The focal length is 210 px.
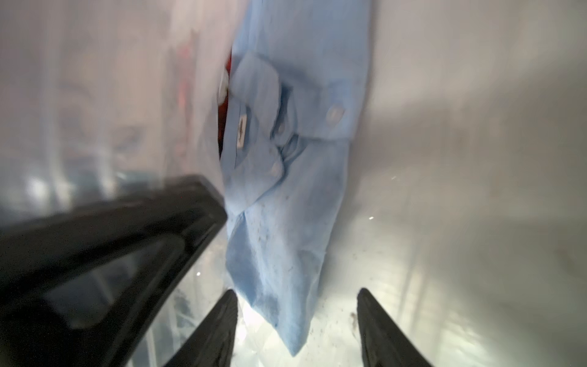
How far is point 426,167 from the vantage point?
0.11 metres

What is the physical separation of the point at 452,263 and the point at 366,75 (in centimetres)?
10.8

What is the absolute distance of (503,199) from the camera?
88 mm

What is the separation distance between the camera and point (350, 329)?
5.71 inches

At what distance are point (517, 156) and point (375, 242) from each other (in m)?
0.08

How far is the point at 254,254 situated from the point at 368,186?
114 millimetres

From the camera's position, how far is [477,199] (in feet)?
0.31

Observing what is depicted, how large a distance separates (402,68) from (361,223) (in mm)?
90

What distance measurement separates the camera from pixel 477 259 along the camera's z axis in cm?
9.5

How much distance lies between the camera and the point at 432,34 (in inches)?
4.21

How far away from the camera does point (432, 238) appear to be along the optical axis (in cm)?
10.8

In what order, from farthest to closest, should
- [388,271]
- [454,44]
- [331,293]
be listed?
[331,293]
[388,271]
[454,44]

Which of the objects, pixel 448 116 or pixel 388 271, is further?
pixel 388 271

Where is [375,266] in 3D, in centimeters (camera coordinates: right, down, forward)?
(5.2, 5.1, 13.2)

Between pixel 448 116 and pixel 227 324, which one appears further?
pixel 448 116

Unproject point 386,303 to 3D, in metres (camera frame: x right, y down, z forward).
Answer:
(0.057, 0.070, 0.126)

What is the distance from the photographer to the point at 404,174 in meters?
0.12

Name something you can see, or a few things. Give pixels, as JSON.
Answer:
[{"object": "light-blue folded shirt", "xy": [286, 207]}]
